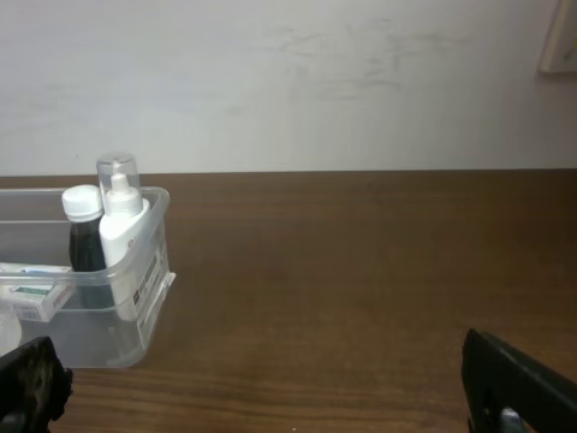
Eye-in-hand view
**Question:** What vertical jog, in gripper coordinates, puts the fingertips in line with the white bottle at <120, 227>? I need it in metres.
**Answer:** It's 0.067 m down in the gripper's frame.

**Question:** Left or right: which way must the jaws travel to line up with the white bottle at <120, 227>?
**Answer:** Looks like left.

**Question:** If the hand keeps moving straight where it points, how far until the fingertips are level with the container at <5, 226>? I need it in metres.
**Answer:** 0.278 m or so.

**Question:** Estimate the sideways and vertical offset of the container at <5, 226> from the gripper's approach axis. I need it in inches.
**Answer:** You'd move 9.6 in left and 4.0 in down.

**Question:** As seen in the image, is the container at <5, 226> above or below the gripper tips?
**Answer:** In the image, the container at <5, 226> is above the gripper tips.

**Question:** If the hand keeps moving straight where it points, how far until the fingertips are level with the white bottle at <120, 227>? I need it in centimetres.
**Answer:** Still 20.6 cm.

